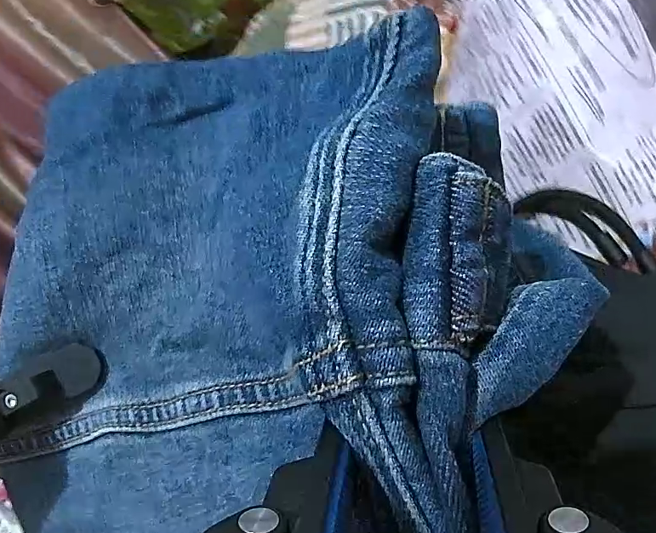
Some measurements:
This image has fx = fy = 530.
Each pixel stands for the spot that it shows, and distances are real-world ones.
line length the spot at pixel (559,204) to the spot at pixel (243,160) - 166 mm
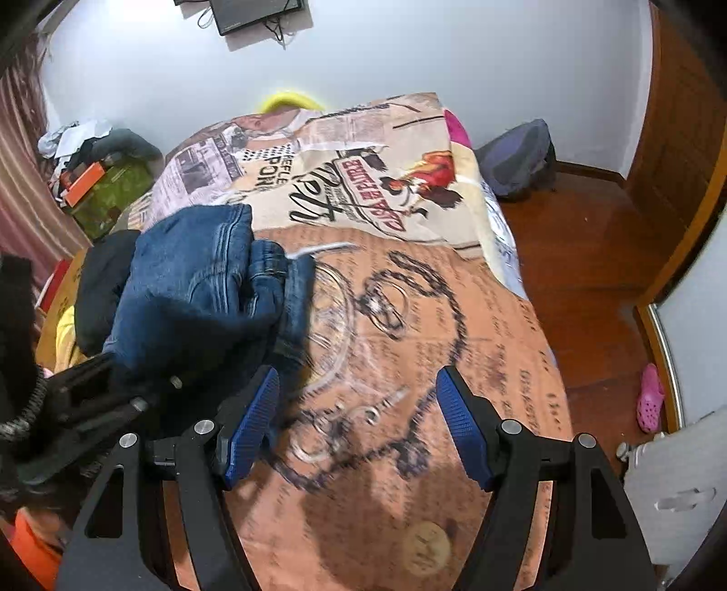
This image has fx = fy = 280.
line length the spot at pixel (445,109) to the spot at pixel (318,117) - 312 mm
